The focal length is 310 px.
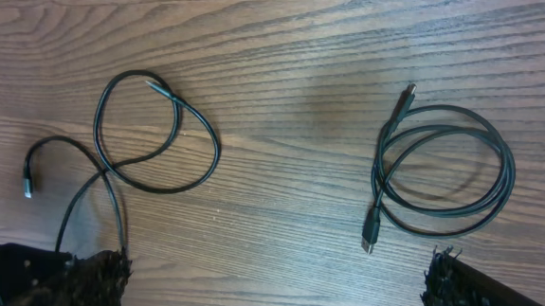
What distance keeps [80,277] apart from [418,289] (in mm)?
296

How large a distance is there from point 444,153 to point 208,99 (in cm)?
21.6

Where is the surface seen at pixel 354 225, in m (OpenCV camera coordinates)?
(0.077, 0.069, 0.287)

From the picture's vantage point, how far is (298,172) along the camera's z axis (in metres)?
0.29

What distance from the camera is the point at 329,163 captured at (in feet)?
0.92

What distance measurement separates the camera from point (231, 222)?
327 mm

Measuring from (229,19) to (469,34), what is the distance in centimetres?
19.3

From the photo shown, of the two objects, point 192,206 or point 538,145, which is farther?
point 192,206

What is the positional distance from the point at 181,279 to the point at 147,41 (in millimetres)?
270

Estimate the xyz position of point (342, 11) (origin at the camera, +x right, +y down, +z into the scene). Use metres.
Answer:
(0.056, -0.113, 0.245)

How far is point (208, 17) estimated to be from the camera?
0.28 m

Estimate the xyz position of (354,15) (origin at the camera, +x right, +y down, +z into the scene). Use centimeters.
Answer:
(6.6, -10.9, 24.3)

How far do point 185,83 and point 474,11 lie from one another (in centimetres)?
24.9

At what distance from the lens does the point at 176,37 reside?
11.54 inches

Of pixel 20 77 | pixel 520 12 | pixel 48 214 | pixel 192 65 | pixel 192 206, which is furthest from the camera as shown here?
pixel 48 214

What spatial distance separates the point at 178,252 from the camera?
36.0cm

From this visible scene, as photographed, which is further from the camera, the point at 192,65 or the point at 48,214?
the point at 48,214

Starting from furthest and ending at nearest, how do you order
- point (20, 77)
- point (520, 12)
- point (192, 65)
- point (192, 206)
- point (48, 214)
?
point (48, 214) > point (20, 77) > point (192, 206) > point (192, 65) > point (520, 12)

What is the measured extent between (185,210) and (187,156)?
6.3cm

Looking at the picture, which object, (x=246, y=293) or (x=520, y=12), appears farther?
(x=246, y=293)

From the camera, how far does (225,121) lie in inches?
11.80

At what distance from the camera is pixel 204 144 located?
1.026ft

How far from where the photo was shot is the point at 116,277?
0.09m
